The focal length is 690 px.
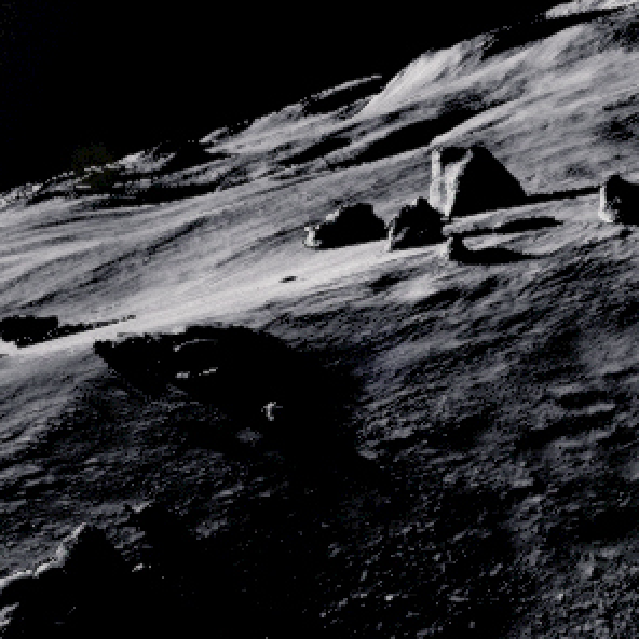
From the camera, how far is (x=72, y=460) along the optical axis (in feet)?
39.3

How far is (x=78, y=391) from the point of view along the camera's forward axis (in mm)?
14673

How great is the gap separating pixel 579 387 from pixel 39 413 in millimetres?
10277

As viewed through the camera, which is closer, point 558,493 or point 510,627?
point 510,627

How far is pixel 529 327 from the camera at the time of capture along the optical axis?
51.2 feet

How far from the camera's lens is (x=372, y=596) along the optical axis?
8.81 m

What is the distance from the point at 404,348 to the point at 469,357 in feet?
5.22

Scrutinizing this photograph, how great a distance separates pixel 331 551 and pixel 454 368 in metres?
5.72

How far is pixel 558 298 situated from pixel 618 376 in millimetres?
4063

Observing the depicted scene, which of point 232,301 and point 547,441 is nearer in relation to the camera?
point 547,441

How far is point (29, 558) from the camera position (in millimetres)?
9539

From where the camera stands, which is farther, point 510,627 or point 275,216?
point 275,216

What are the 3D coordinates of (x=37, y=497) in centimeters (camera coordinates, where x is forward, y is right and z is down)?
(1093, -459, 285)

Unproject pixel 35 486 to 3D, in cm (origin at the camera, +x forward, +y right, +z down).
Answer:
(1124, -477, 276)

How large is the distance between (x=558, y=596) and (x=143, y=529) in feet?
17.6

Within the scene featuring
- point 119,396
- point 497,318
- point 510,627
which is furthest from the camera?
point 497,318

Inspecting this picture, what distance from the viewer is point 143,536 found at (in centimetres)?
990

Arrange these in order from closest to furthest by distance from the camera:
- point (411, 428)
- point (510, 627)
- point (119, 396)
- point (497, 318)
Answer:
point (510, 627) → point (411, 428) → point (119, 396) → point (497, 318)

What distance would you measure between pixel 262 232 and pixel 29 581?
190ft

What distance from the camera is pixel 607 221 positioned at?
72.5ft

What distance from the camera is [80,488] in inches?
437

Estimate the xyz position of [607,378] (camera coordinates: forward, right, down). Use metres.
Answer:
(13.02, 4.83, 0.93)

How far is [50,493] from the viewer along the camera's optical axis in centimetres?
1103
